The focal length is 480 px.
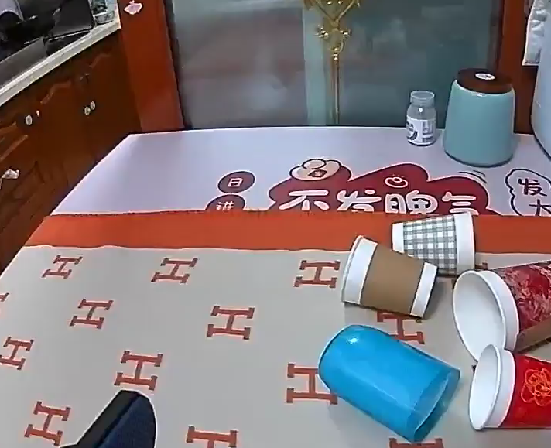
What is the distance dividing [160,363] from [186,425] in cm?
8.2

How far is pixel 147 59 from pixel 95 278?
0.478 m

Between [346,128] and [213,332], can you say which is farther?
[346,128]

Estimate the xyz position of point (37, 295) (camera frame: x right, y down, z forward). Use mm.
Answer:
(-316, 86, 569)

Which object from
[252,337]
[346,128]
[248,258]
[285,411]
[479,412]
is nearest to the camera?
[479,412]

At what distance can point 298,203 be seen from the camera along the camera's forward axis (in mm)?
668

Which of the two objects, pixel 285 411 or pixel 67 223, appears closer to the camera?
pixel 285 411

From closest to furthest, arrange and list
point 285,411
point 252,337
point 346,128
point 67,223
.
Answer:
point 285,411
point 252,337
point 67,223
point 346,128

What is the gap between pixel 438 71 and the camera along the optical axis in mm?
825

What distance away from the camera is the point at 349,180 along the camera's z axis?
2.307 ft

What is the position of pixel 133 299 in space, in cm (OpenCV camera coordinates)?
(-16.8, 8.6, 54.0)

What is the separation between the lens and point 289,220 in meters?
0.633

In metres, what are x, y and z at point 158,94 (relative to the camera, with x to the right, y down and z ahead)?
(-0.237, -0.256, 0.909)

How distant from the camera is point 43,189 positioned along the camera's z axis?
1720 mm

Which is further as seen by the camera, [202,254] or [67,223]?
[67,223]

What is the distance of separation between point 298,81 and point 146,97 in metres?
0.302

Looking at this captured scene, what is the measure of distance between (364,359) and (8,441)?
36.3 centimetres

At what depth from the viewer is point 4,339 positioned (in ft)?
1.672

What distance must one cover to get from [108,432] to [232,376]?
35.5cm

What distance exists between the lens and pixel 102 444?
90mm

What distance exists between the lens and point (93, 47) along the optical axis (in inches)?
79.87

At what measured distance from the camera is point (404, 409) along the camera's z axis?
0.329 metres

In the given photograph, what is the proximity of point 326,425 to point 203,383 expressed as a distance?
125 mm
